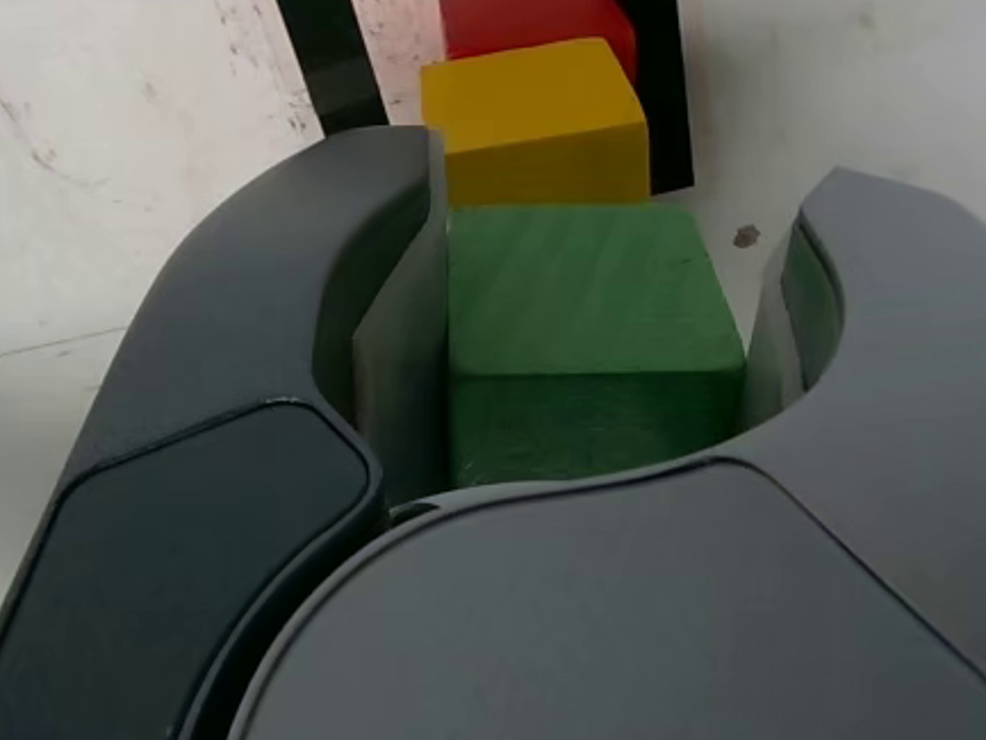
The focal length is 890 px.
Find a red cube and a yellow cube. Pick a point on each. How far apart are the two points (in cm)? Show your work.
Red cube: pixel (549, 10), depth ≈ 20.9 cm
Yellow cube: pixel (520, 151), depth ≈ 16.4 cm
Offset across the image ≈ 4.0 cm
Depth offset = 20.9 − 16.4 = 4.5 cm
Distance = √(offset across the image² + depth offset²) = √(4.0² + 4.5²) = 6.0 cm
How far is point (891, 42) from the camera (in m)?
0.235
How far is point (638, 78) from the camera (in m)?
0.239
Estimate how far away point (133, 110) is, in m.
0.238
